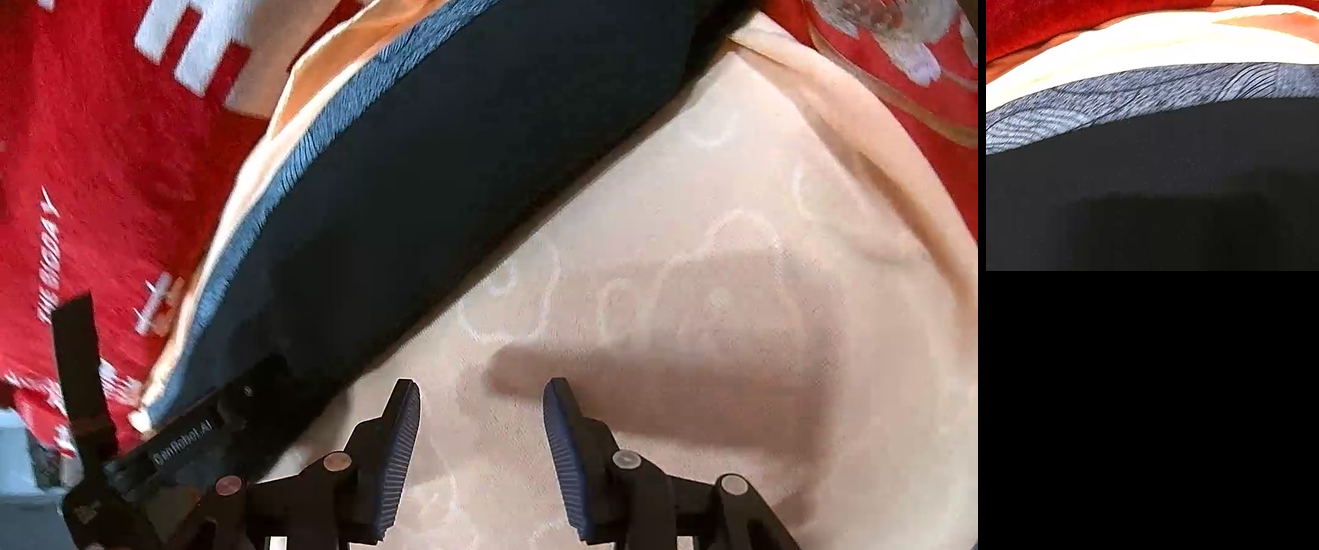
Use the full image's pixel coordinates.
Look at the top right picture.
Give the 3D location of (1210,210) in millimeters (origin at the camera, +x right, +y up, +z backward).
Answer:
(33, -42, -138)

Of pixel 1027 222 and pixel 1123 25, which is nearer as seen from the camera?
pixel 1027 222

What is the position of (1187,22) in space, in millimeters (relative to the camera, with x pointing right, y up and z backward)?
(29, 98, -204)

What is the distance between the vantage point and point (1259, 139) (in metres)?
0.154

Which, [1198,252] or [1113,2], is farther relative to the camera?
[1113,2]

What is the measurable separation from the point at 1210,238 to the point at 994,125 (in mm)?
164

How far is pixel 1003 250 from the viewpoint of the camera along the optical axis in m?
0.122

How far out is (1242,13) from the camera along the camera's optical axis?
20.1cm

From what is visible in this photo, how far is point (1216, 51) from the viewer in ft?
0.664

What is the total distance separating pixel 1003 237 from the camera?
0.126 meters

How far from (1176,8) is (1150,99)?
0.103m

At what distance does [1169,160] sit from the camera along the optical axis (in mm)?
147

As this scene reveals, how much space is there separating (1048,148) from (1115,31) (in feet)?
0.362

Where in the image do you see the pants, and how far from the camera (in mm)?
(1148, 209), 138 mm

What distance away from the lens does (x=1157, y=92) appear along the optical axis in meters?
0.169

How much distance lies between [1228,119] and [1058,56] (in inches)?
5.60

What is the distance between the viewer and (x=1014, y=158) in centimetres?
15.6
